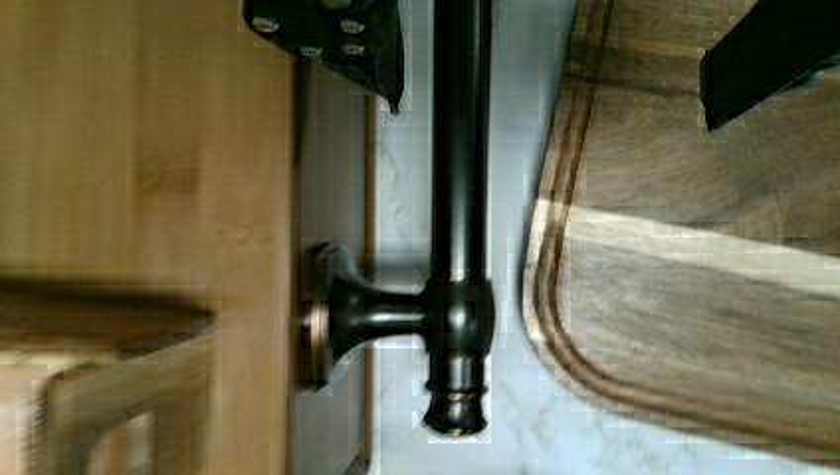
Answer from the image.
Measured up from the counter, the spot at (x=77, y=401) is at 18.1 cm.
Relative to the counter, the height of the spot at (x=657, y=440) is 0.0 cm.
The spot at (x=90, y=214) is 12.3 cm above the counter.
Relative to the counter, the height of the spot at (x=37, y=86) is 12.2 cm.
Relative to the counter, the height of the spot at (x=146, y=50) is 12.3 cm.
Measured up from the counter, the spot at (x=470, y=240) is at 7.8 cm.
